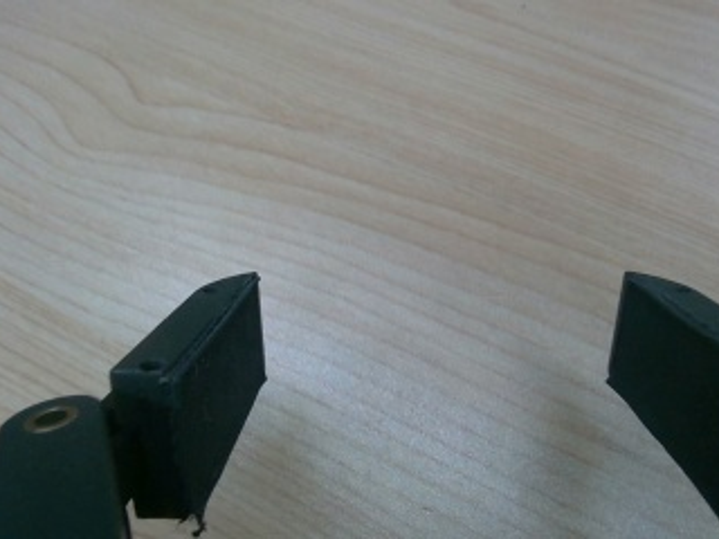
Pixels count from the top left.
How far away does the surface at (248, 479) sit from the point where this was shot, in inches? 4.4
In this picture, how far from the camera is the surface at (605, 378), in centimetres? 11.5
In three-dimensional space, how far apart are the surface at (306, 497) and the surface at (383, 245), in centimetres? 6.7
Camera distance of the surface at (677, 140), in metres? 0.151
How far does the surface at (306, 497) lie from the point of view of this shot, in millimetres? 108
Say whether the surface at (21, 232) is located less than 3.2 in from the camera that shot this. no
